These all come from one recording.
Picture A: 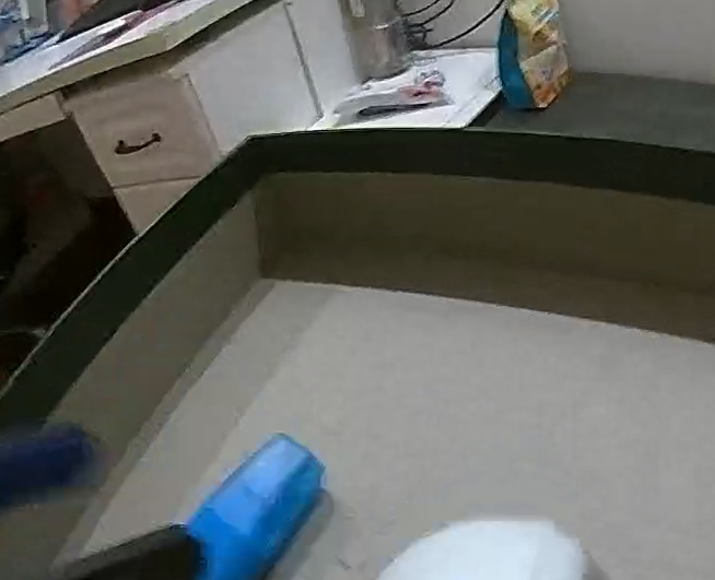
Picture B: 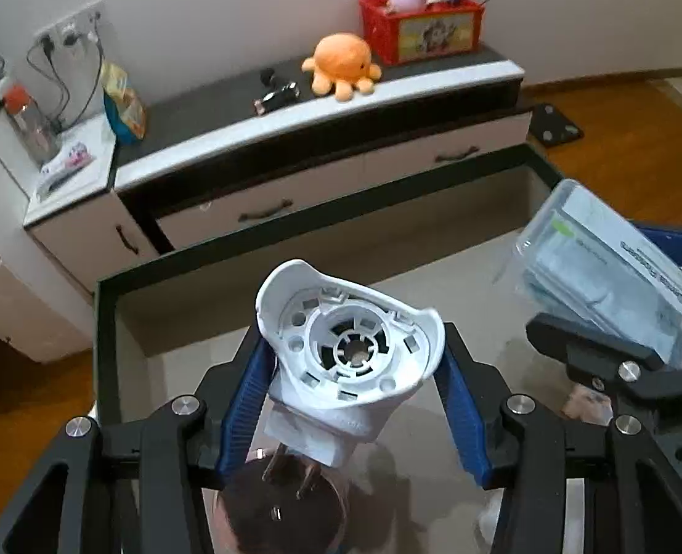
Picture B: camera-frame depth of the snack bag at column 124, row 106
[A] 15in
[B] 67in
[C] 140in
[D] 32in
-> D
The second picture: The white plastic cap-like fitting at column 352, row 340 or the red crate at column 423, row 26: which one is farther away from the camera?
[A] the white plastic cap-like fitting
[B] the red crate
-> B
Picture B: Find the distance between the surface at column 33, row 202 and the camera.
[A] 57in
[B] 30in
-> B
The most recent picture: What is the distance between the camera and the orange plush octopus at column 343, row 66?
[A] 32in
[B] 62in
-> A
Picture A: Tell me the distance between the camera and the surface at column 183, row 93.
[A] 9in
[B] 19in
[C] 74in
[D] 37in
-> D
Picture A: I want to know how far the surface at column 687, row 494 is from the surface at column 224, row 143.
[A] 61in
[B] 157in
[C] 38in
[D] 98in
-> C
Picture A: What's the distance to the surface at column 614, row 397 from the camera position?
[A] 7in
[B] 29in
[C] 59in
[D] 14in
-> A
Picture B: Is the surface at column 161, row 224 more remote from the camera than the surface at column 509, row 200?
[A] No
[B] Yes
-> B
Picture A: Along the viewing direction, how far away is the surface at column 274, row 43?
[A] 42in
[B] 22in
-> A
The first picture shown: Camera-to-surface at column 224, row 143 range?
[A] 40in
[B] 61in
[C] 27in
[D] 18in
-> A
